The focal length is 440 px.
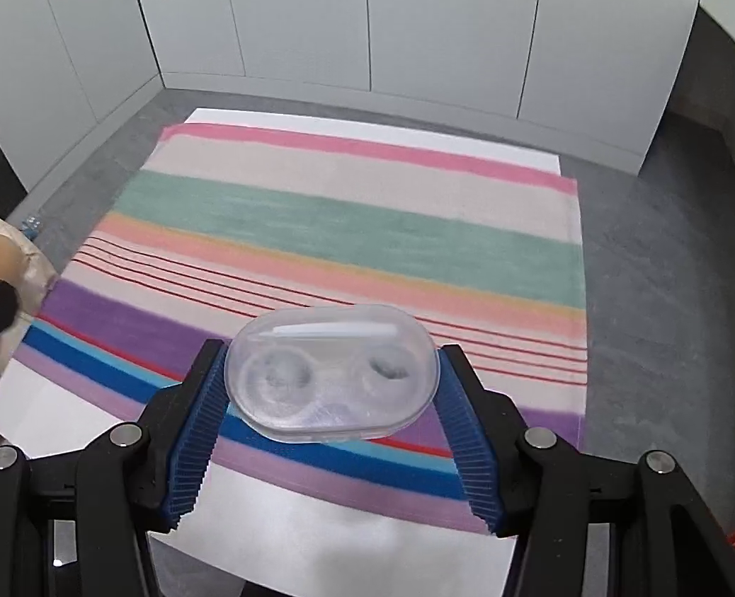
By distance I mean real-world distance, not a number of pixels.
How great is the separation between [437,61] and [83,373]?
3.865 feet

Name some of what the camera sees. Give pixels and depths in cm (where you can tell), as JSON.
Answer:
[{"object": "striped cloth", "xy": [362, 233], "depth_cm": 45.4}, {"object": "clear plastic case", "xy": [333, 371]}]

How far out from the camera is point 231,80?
54.85 inches

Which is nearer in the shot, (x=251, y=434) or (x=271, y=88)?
(x=251, y=434)

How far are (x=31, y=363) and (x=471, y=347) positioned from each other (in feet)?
1.46

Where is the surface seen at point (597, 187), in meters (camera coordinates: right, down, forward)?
(0.693, -0.305, 1.144)

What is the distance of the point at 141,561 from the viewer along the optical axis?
48 millimetres

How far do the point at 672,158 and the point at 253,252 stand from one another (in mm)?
1512

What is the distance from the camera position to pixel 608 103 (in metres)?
1.03

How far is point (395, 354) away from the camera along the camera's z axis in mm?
116

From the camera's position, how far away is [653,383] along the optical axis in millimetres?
815

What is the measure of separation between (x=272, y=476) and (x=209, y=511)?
0.196 feet

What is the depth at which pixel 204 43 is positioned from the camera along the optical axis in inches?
50.29

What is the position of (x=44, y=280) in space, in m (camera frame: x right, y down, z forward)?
(-0.369, -0.008, 0.403)

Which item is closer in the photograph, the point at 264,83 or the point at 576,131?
the point at 576,131

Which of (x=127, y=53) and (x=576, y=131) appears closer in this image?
(x=576, y=131)

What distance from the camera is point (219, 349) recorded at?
4.41 inches

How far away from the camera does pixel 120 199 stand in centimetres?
48.4
